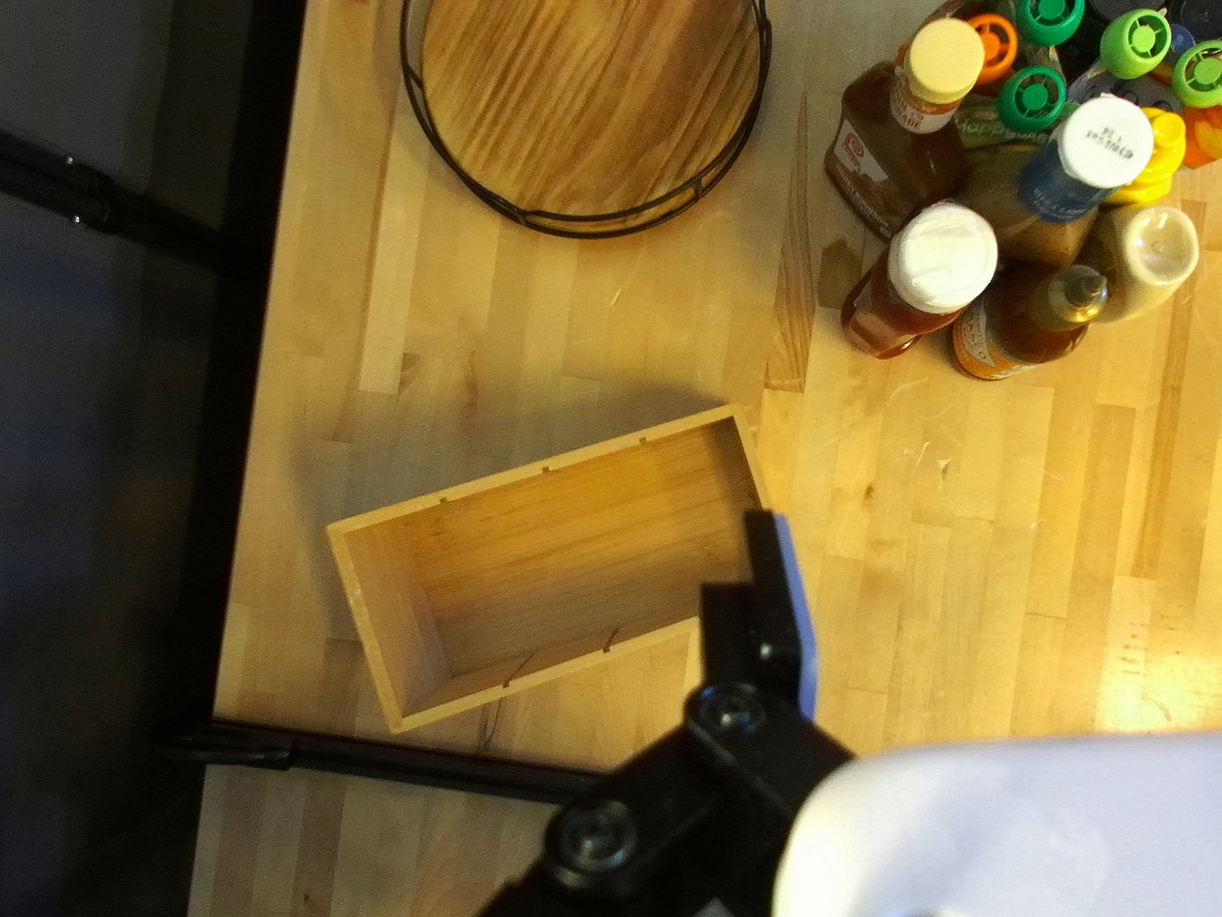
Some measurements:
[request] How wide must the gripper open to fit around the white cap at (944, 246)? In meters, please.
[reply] I'd put it at 0.058 meters.
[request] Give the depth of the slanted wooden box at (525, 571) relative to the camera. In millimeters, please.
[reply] The slanted wooden box at (525, 571) sits about 614 millimeters away.
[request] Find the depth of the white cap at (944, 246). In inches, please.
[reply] I'd estimate 18.3 inches.
